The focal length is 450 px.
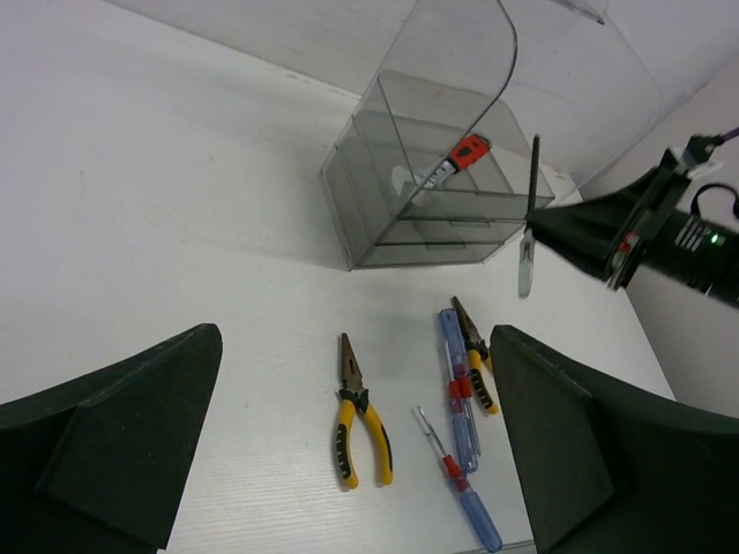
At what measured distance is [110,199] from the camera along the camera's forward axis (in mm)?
461

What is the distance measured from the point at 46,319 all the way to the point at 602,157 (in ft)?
3.50

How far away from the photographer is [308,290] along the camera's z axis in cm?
52.1

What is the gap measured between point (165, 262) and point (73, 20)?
363mm

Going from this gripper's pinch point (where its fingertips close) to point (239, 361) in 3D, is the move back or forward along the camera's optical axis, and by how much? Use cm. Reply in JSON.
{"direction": "forward", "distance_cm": 29.0}

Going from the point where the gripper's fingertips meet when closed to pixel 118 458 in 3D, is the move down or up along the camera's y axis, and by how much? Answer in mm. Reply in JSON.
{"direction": "down", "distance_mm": 19}

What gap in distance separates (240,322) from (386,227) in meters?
0.19

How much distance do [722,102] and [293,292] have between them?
2.914 feet

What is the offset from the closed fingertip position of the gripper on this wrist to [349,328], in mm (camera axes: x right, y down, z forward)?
(-21, 36, 372)

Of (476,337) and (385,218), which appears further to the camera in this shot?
(476,337)

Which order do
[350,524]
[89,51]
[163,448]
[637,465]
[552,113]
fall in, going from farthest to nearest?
[552,113] > [89,51] > [350,524] > [163,448] > [637,465]

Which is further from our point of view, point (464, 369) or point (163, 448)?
point (464, 369)

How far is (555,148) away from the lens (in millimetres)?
971

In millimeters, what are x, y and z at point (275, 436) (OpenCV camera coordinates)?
(-91, 143, 420)

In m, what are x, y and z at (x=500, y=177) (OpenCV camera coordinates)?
(0.180, -0.149, 0.634)

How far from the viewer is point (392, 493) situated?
44.5cm

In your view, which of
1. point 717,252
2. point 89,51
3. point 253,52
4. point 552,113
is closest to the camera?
point 717,252

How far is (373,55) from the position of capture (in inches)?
28.74

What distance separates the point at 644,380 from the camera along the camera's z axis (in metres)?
0.76

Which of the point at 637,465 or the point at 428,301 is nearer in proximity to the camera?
the point at 637,465

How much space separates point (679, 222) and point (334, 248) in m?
0.36

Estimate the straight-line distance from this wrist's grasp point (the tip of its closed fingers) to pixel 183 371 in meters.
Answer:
0.05

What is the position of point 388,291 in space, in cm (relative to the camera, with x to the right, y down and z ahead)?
(2.0, 1.0, 57.8)

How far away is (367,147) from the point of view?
20.49 inches

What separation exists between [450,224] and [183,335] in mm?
442

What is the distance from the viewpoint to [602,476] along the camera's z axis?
0.257ft

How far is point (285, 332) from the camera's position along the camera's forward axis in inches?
18.90
